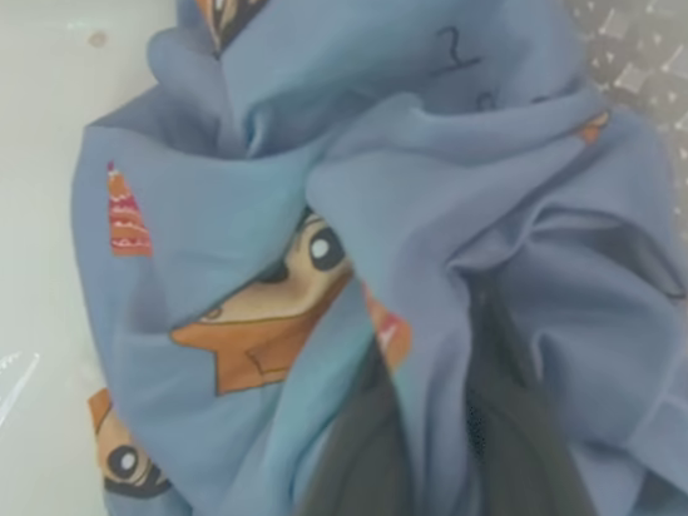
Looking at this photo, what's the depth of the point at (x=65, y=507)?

7 in

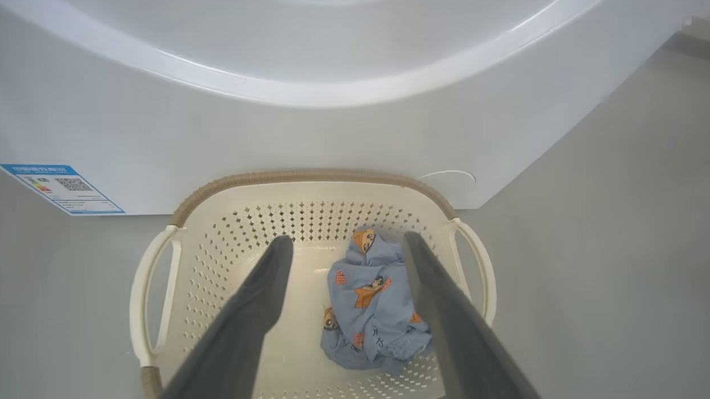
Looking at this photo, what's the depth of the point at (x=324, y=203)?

13 in

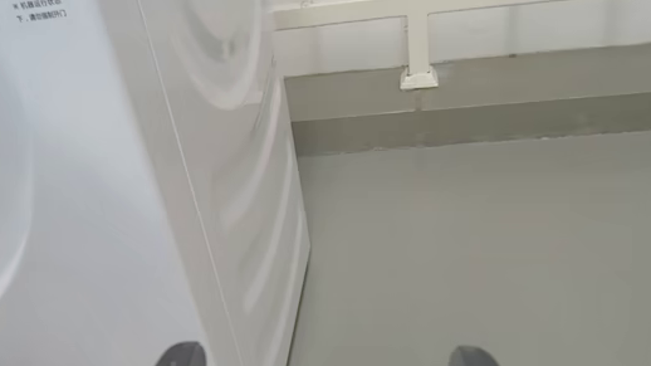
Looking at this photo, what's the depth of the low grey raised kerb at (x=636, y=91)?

42 in

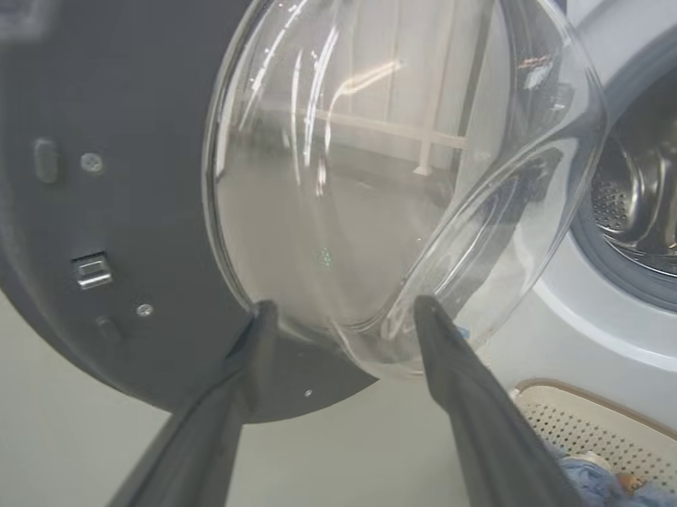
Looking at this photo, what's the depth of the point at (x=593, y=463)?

16 in

